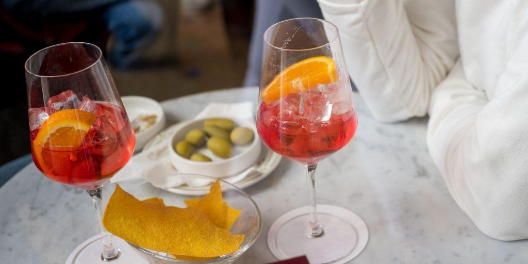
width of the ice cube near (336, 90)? 3.0 cm
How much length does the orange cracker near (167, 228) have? 13.4 cm
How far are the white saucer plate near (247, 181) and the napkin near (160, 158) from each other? 12.1 cm
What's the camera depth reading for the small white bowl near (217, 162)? 97.4 cm
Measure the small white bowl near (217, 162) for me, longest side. 10.4 cm
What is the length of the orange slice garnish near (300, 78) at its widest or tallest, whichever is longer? 7.5 cm
